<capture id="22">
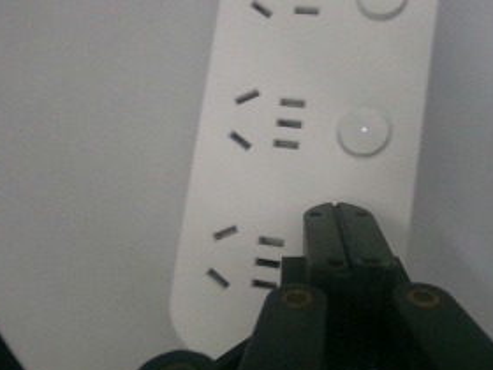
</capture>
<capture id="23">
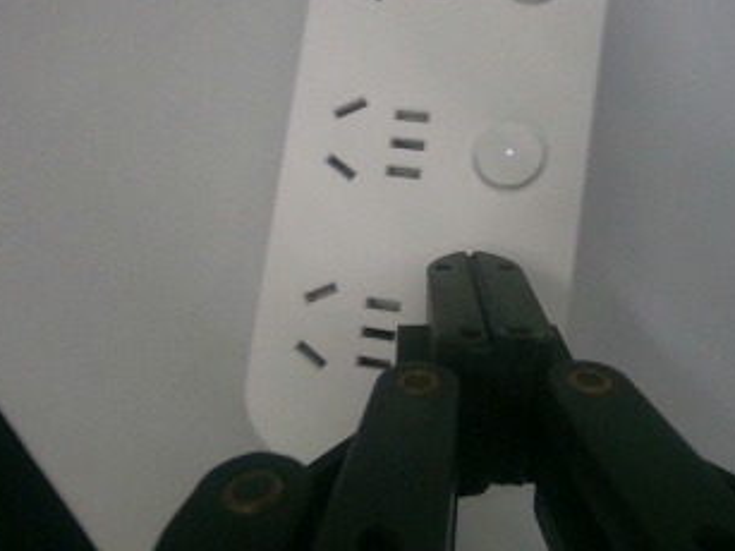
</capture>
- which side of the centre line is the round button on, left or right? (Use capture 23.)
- Right
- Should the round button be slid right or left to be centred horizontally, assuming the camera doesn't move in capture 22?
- Left
